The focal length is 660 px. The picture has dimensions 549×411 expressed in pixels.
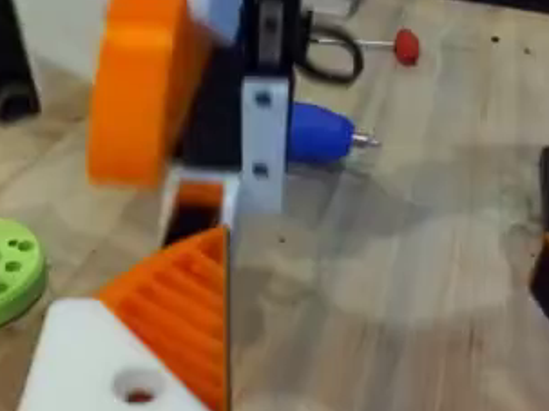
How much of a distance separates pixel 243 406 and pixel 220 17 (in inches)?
8.16

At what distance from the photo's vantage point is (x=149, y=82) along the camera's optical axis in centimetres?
18.5

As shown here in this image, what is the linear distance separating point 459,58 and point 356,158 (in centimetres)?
26.7

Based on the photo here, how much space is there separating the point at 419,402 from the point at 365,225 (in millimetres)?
156

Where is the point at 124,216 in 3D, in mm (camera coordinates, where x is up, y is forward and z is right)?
(-8, 461, -107)

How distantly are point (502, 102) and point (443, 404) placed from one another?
400 mm

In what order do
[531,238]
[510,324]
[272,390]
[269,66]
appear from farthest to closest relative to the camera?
[531,238] > [510,324] > [272,390] > [269,66]

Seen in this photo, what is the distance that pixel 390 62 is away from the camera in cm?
73.2

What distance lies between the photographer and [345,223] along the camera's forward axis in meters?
0.480

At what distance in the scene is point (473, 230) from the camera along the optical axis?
490 millimetres

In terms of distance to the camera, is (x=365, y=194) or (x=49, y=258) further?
(x=365, y=194)

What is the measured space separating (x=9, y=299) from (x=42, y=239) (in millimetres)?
78

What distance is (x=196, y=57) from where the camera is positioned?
0.217 metres

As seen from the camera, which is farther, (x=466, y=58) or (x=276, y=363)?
(x=466, y=58)

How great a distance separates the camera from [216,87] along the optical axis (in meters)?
0.257

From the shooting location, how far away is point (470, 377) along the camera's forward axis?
0.375 meters

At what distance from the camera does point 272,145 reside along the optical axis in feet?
0.894

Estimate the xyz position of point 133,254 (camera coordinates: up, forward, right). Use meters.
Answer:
(-0.032, 0.429, -0.093)

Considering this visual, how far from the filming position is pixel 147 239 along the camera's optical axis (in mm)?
443

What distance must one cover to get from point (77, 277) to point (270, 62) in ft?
0.713

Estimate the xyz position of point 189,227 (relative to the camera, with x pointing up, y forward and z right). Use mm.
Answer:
(-8, 254, -33)

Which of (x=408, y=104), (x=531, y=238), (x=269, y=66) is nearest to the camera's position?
(x=269, y=66)
